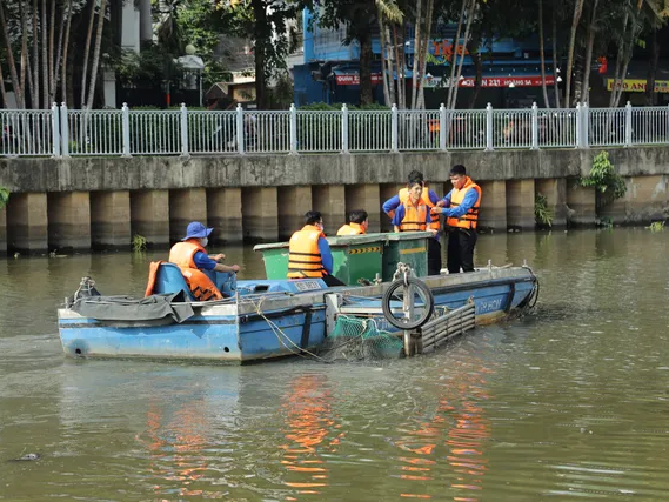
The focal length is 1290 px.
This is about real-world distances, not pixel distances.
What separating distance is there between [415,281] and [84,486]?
5404mm

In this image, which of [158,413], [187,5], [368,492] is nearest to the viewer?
[368,492]

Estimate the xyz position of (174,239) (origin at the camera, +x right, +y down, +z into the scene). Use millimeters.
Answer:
(-3190, -235, 25649)

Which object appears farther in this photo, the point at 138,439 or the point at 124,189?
the point at 124,189

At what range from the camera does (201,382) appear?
1243 centimetres

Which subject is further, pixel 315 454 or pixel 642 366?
pixel 642 366

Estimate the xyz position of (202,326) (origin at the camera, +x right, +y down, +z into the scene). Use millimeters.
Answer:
(-1329, 759, 12974)

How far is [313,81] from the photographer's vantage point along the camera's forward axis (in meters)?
41.1

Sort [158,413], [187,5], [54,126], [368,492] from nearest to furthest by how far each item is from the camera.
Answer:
[368,492] → [158,413] → [54,126] → [187,5]

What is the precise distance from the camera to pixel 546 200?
28636 mm

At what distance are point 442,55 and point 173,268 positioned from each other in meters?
25.5

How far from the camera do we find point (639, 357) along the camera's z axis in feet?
44.3

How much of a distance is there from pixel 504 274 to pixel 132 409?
6.50 meters

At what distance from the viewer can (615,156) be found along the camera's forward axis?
28921mm

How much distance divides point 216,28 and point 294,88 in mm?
10019

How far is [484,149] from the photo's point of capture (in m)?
27.9

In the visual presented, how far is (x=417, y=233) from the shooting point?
53.6ft

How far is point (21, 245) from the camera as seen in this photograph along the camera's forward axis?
2419 centimetres

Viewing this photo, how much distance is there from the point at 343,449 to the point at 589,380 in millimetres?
3525

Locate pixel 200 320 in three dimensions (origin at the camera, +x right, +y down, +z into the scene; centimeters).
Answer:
(-135, 70, 1294)

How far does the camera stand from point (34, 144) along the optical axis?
80.3 feet

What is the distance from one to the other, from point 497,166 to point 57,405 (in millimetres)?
17492

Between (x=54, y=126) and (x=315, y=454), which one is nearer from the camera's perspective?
(x=315, y=454)
